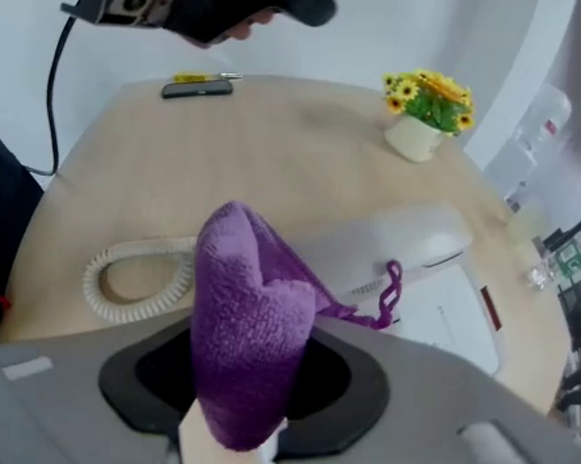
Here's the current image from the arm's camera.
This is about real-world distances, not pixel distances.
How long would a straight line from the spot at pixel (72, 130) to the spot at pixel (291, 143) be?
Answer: About 30.5 inches apart.
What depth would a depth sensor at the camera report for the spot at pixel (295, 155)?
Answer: 11.6 inches from the camera.
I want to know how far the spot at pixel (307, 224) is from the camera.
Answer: About 8.9 inches from the camera.
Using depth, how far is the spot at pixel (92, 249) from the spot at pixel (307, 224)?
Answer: Just about 9.3 inches.
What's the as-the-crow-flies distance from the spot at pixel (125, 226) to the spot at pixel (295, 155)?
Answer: I'd say 9.9 inches.
